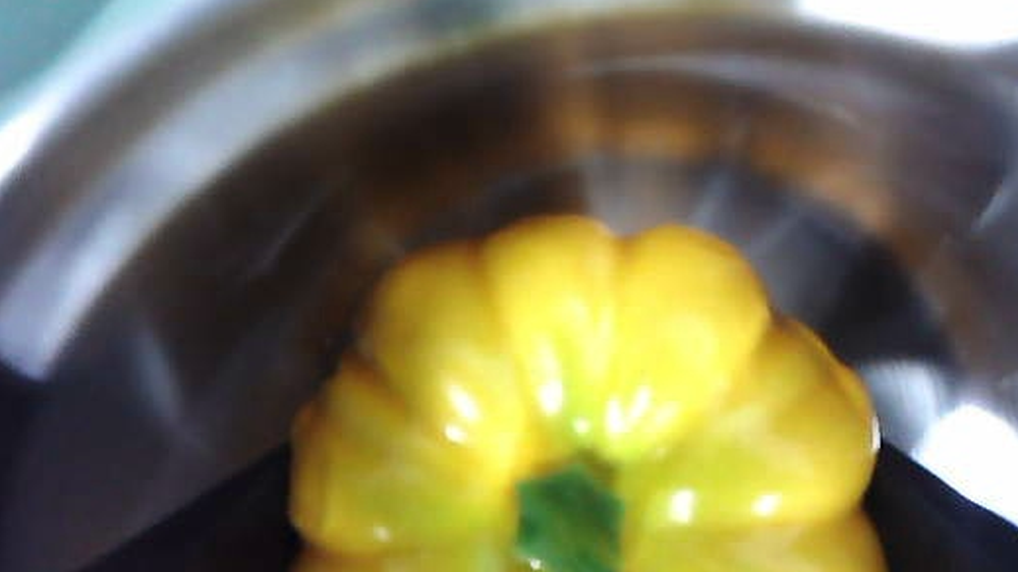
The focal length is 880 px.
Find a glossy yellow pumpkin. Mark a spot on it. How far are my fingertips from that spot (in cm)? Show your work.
Where the fingertips would meet: pixel (584, 469), depth ≈ 12.3 cm
Glossy yellow pumpkin: pixel (584, 466), depth ≈ 9.6 cm
Ahead = object depth - fingertip depth = 9.6 - 12.3 = -2.7 cm
Right of the fingertips ≈ 0.0 cm
Down from the fingertips ≈ -0.7 cm
Distance = √(ahead² + right² + down²) = √((-2.7)² + 0.0² + (-0.7)²) = 2.8 cm
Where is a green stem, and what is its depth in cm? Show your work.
Pixel: (580, 537)
Opposite edges: (523, 559), (619, 537)
Size in pixels = √((619 - 523)² + (559 - 537)²) = 98 px
Actual size ≈ 1.0 cm
Depth = focal length × actual size / size in pixels = 880 × 1.0 / 98 = 9.0 cm
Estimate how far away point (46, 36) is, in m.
0.109
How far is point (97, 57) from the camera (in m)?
0.112
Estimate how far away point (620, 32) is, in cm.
12.5
